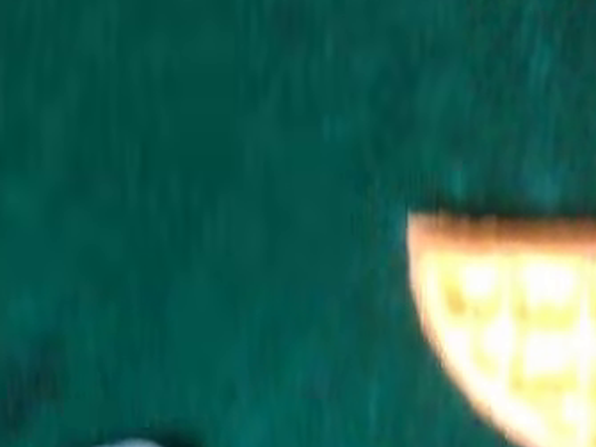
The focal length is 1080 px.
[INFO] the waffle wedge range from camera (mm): 355
